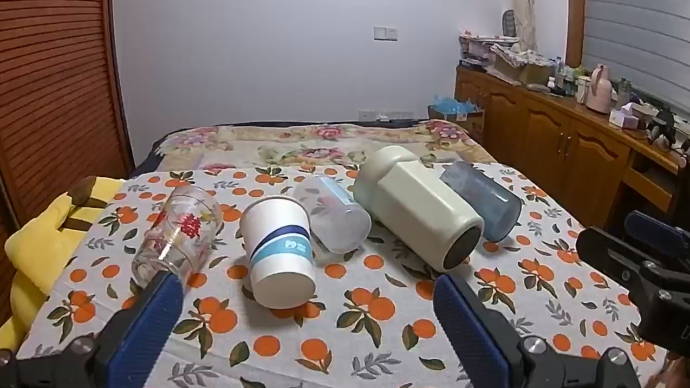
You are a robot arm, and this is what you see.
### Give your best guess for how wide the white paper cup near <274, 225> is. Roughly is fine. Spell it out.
Fifty-four millimetres.

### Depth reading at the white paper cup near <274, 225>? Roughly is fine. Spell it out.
Two hundred eighty-four millimetres.

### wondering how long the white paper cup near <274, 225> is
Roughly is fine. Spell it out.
One hundred one millimetres.

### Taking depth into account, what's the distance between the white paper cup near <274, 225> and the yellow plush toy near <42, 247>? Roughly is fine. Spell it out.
Four hundred thirty-four millimetres.

